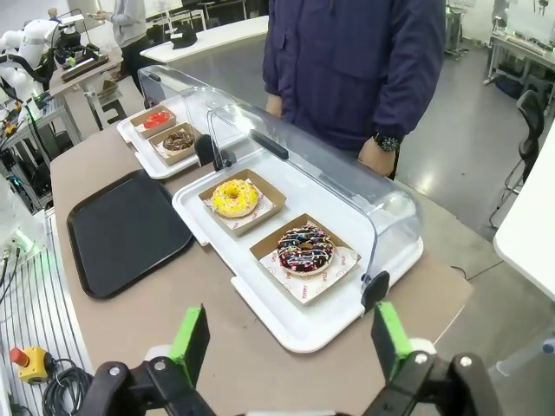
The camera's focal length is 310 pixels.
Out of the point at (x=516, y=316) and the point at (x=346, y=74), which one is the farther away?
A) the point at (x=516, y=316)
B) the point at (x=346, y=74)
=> A)
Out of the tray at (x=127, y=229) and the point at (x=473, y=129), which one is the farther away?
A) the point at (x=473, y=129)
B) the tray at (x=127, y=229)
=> A)
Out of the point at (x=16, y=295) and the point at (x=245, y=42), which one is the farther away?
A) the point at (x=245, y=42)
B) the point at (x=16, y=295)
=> A)
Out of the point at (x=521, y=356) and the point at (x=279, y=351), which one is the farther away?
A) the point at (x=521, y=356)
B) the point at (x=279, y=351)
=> A)
